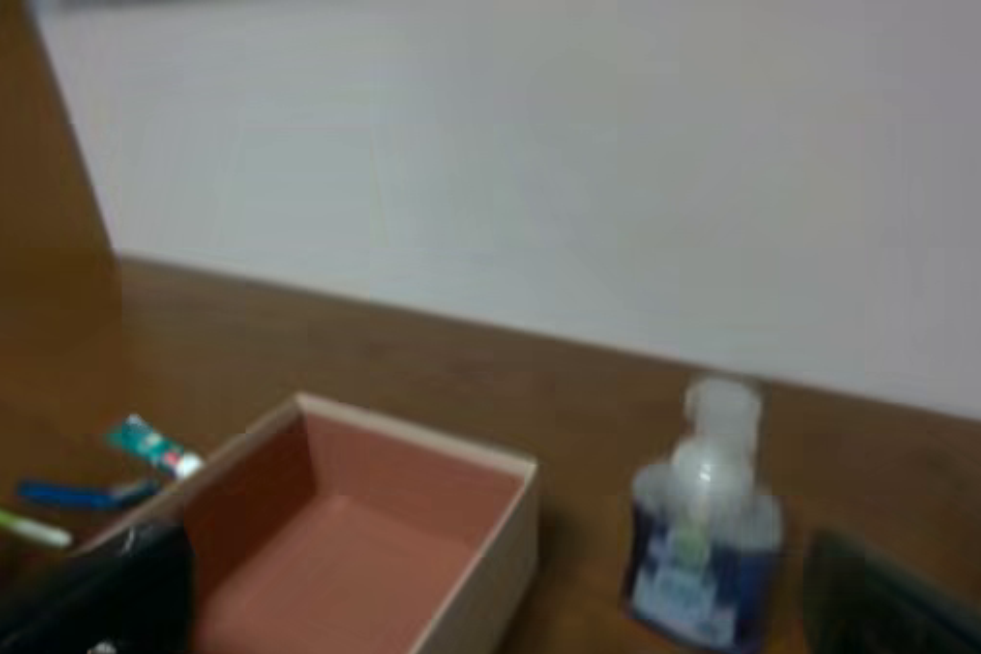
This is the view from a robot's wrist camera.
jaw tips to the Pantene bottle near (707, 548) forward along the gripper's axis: 7in
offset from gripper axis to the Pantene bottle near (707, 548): 4in right; 6in down
